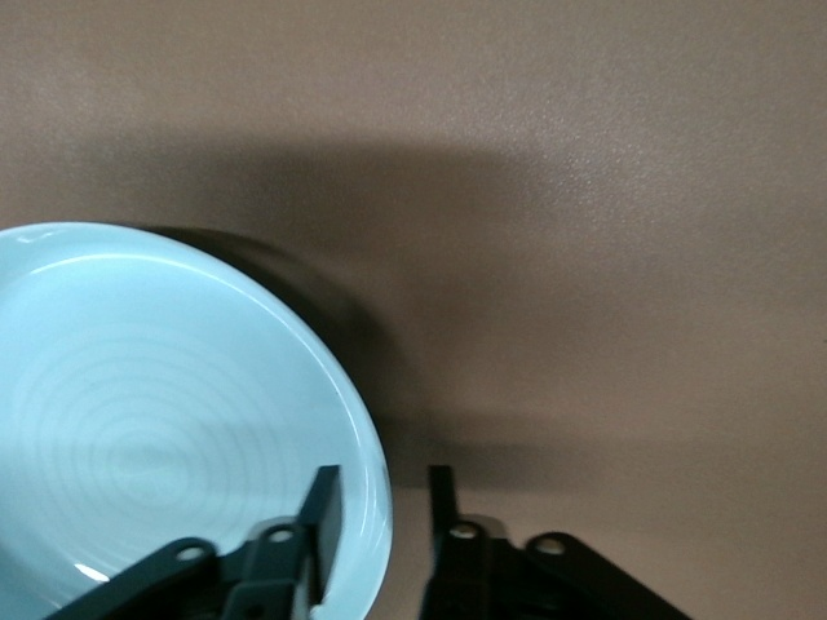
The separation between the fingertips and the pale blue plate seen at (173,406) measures 7.7 centimeters.
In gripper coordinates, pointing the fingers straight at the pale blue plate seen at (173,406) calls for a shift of 7.1 centimeters left and 2.7 centimeters up.
